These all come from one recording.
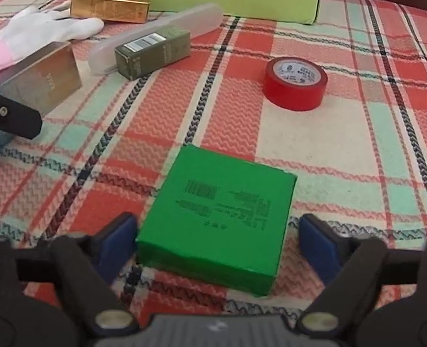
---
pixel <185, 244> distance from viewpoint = 12.9 cm
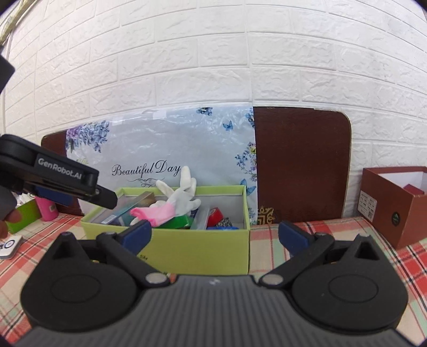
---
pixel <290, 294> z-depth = 4.8 cm
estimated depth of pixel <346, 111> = 34.8 cm
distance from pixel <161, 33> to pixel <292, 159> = 39.6 cm
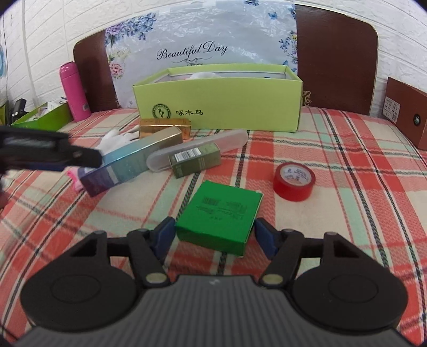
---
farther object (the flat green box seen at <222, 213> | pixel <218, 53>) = Pixel <218, 53>
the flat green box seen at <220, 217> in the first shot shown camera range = 13.8 cm
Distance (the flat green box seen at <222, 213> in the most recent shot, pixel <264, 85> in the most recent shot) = 21.0 cm
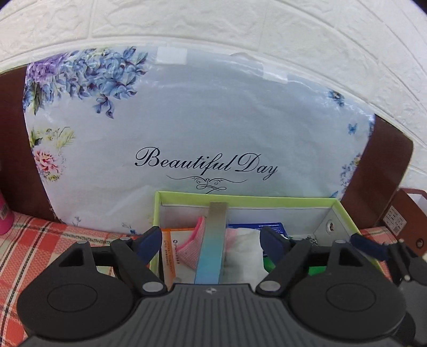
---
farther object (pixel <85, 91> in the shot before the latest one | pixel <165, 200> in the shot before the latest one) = Pixel <85, 91> in the shot before the latest one
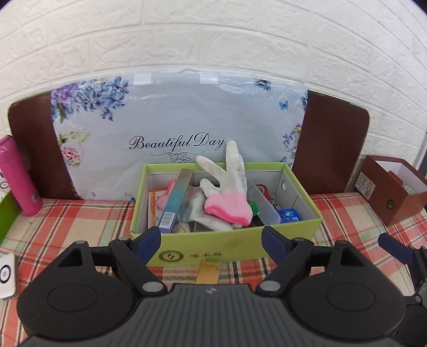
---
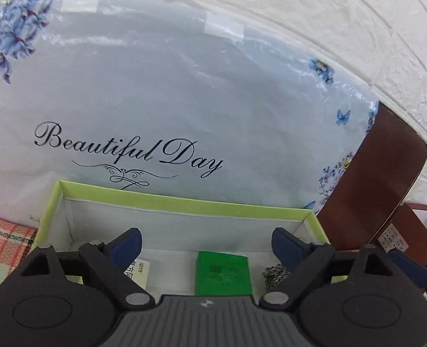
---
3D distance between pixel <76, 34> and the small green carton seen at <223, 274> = 26.2 cm
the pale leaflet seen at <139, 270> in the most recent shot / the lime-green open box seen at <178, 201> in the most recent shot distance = 8.2 cm
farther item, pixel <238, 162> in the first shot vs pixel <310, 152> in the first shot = Pixel <310, 152> in the first shot
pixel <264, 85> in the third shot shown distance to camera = 26.3 cm
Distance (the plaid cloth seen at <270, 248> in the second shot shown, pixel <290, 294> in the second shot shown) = 30.1 cm
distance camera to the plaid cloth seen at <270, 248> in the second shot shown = 32.3 cm
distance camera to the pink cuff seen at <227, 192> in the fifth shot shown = 30.1 cm
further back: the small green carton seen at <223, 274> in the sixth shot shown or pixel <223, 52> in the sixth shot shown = The small green carton seen at <223, 274> in the sixth shot shown
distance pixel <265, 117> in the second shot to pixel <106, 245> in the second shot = 35.1 cm
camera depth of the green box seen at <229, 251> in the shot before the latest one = 27.6 cm
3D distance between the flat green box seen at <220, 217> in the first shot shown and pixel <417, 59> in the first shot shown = 28.6 cm
